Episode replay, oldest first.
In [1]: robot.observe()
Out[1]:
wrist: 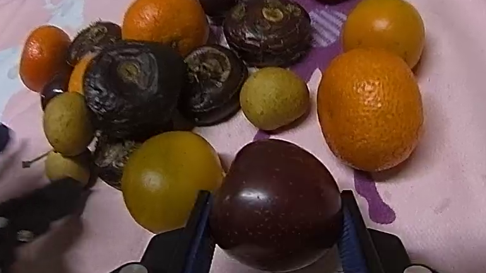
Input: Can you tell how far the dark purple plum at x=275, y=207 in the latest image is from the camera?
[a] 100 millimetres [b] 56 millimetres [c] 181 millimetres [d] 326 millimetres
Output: a
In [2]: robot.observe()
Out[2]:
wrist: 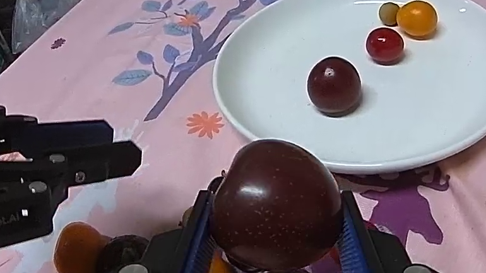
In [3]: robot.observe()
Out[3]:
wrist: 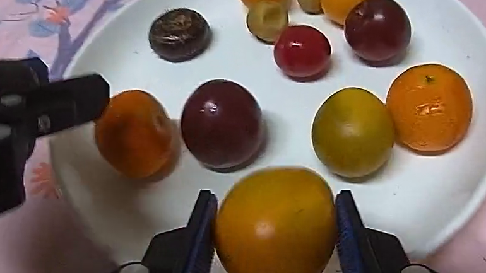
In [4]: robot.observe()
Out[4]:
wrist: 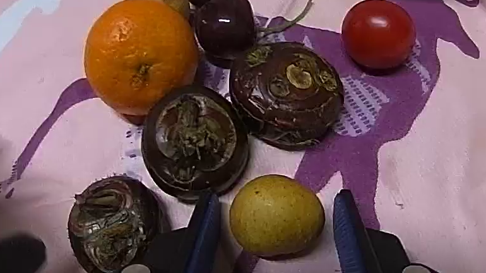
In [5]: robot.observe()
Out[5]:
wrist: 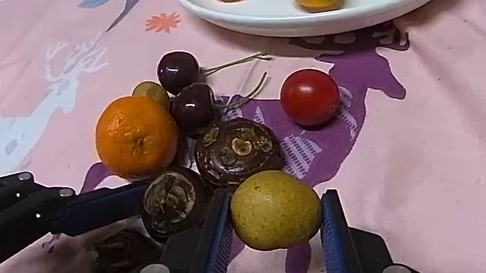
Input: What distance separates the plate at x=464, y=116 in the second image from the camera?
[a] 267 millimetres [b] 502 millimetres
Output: a
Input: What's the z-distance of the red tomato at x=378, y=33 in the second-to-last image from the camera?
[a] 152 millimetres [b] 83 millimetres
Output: a
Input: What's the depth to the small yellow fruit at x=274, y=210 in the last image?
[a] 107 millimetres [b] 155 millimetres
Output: a
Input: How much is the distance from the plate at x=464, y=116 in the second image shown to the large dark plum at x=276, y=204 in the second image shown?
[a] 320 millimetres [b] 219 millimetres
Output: b
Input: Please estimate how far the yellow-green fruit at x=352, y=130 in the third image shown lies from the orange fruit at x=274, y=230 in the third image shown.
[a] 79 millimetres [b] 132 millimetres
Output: a
